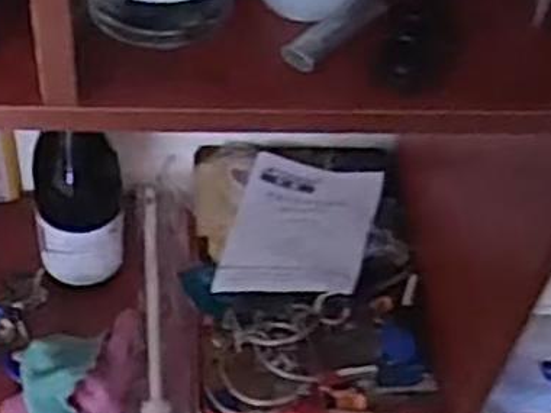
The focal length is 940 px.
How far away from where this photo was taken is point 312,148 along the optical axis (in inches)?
37.73

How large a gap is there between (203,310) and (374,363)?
0.504 ft

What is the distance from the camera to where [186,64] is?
0.52 meters

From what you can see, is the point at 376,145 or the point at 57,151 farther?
the point at 376,145

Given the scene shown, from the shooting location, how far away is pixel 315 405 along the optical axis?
772mm

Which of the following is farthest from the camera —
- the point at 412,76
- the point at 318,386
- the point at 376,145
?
the point at 376,145

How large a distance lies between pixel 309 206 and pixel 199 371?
0.19 meters

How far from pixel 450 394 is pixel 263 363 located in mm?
156

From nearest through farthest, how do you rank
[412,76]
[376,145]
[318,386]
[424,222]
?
[412,76], [318,386], [424,222], [376,145]

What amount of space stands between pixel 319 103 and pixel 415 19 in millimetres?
71

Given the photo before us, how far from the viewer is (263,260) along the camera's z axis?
846 mm

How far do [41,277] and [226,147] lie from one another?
22.4 centimetres

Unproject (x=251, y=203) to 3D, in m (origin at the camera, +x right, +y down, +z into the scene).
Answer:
(-0.023, -0.003, 0.906)

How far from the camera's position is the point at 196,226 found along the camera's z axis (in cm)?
89.9

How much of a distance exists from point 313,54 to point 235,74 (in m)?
0.05

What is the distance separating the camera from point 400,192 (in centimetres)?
93.3

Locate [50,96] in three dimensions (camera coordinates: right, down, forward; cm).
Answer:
(-11.5, -5.6, 47.2)

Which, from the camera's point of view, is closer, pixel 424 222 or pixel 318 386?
pixel 318 386

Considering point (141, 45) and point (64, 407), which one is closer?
point (141, 45)

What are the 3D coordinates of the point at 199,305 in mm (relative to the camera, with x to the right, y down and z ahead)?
(-67, 87, 832)

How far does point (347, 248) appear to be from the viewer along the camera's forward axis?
2.773 feet

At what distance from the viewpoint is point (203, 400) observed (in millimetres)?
788

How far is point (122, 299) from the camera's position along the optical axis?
88.8cm
